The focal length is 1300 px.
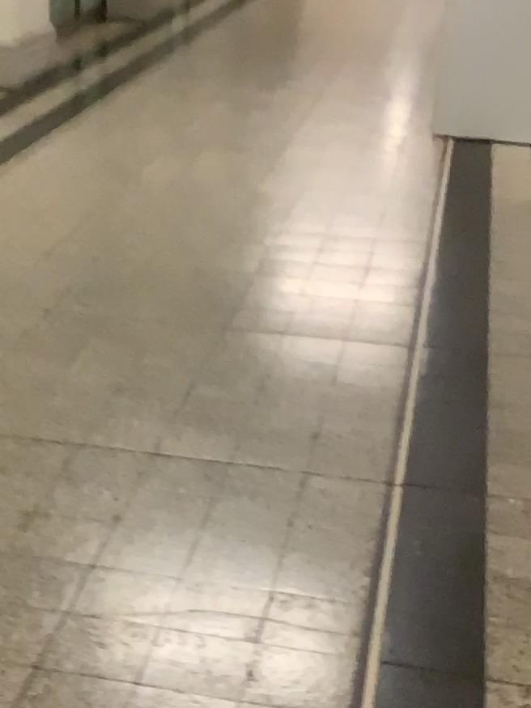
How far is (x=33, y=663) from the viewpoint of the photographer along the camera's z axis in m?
2.46

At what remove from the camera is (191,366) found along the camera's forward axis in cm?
393

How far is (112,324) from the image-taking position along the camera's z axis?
4.27 metres

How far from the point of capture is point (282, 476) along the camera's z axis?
3.27 metres

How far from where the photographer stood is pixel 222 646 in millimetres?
2566

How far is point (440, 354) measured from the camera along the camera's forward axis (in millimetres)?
4157

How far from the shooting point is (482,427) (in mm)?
3652

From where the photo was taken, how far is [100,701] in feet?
7.78

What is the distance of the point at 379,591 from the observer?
279cm
